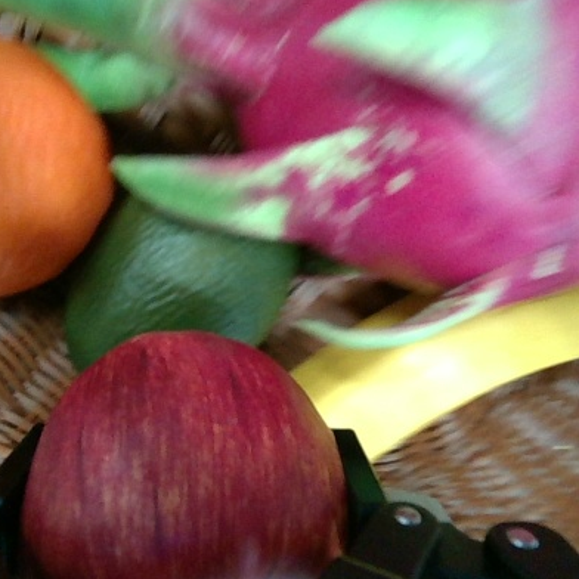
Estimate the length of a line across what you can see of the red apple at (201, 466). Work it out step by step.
Physical size ≈ 6.4 cm
Edge pixels: (33, 466), (341, 466)
Size in pixels = 341 - 33 = 308 px
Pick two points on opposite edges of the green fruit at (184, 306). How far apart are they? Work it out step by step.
Physical size ≈ 6.2 cm
Edge pixels: (71, 273), (268, 332)
Size in pixels = sqrt((268 - 71)^2 + (332 - 273)^2) = 206 px
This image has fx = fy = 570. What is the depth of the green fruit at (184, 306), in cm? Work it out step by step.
Distance = focal length * physical size / size in pixels = 570 * 6.2 / 206 = 17.2 cm
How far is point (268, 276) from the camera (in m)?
0.169
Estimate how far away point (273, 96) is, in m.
0.144
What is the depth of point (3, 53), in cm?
14.5
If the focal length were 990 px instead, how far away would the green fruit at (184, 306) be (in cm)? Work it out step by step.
Distance = focal length * physical size / size in pixels = 990 * 6.2 / 206 = 29.8 cm
